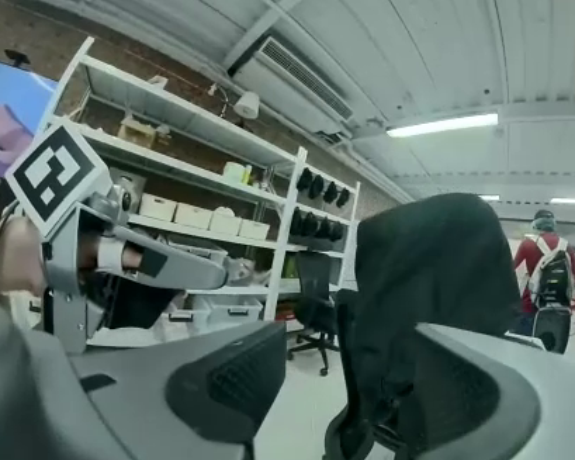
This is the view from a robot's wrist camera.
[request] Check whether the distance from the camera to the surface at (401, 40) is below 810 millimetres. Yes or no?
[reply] No
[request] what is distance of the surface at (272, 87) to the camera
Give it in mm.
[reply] 2128 millimetres
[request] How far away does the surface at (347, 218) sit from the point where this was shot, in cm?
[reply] 294.2 centimetres
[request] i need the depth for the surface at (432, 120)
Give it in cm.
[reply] 167.1 centimetres
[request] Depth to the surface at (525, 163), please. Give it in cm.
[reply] 195.6 centimetres
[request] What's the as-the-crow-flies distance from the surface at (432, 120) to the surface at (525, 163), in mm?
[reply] 2317 millimetres
